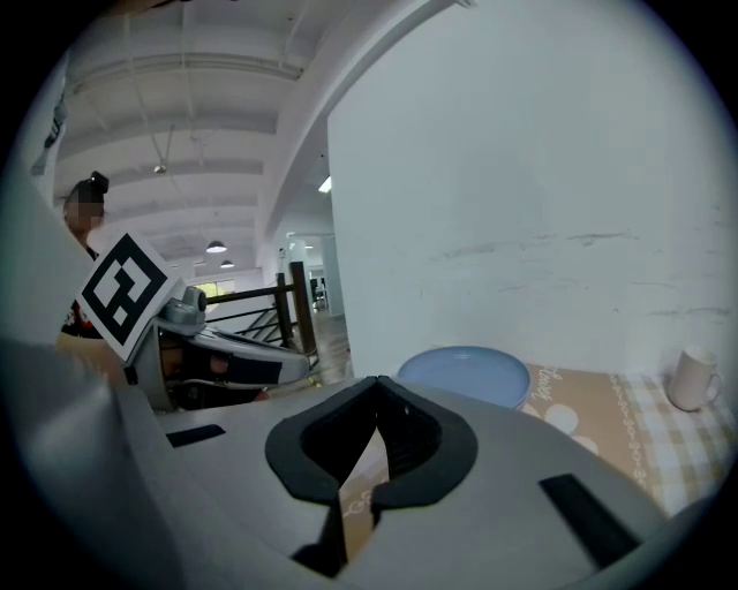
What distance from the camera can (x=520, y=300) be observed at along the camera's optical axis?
13.02 inches

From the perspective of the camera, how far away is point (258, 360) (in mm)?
112

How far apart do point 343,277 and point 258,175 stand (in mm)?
4312

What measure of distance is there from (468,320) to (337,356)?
2.412m

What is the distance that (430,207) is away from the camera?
1.570ft

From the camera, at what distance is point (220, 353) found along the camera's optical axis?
9.6 cm

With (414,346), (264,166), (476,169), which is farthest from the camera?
(264,166)

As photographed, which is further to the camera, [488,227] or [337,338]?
[337,338]

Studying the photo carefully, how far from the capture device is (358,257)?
0.794m

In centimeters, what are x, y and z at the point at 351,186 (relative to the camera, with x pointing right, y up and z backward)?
(-11.1, 50.6, -76.1)

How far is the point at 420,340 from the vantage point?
576mm

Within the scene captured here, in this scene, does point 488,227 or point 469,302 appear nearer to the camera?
point 488,227

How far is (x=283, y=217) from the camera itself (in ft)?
8.377

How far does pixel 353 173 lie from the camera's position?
2.401 feet

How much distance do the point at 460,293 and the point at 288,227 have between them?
4557 millimetres

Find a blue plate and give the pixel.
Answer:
[467, 375]

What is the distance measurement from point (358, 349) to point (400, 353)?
1.049 feet

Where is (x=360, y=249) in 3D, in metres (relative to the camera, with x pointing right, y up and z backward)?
(-0.062, 0.188, -0.772)
